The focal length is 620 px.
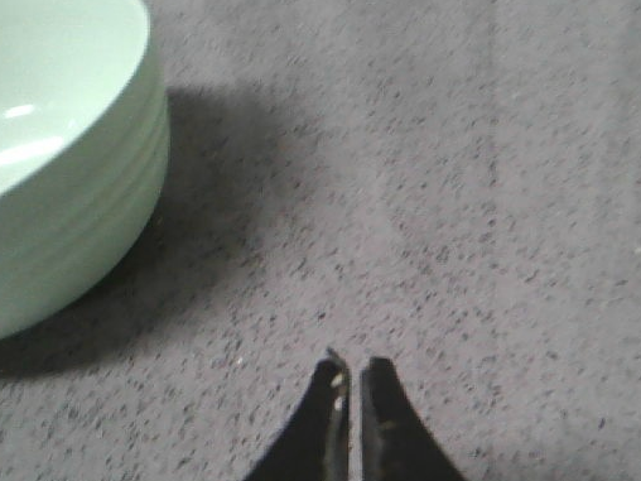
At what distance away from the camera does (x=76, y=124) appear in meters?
0.336

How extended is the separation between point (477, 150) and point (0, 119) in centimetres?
25.2

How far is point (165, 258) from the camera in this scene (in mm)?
295

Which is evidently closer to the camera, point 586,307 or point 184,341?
point 586,307

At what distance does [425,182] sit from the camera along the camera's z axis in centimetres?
29.6

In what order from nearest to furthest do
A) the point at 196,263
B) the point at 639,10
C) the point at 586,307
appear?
the point at 586,307
the point at 196,263
the point at 639,10

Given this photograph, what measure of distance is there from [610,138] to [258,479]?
271 mm

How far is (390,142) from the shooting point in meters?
0.321

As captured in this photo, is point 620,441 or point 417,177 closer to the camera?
point 620,441

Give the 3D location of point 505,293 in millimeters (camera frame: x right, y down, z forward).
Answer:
(74, 21, 244)

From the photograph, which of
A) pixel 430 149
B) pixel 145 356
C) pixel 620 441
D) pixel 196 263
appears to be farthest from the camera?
pixel 430 149

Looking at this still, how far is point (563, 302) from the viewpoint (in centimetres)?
23.6

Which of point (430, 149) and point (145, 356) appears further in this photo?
point (430, 149)

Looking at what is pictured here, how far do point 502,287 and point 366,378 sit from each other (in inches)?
6.13

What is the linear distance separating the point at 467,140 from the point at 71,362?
21.0cm

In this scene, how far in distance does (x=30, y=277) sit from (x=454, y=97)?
0.750ft

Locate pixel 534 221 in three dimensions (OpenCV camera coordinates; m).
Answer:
(0.093, -0.008, 0.266)

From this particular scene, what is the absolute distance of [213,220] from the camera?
0.307m

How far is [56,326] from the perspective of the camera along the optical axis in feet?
0.914

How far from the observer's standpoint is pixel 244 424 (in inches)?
8.99

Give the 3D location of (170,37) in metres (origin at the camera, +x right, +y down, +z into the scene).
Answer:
(-0.106, -0.145, 0.447)

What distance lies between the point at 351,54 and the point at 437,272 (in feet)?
0.607

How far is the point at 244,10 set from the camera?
45.4 centimetres
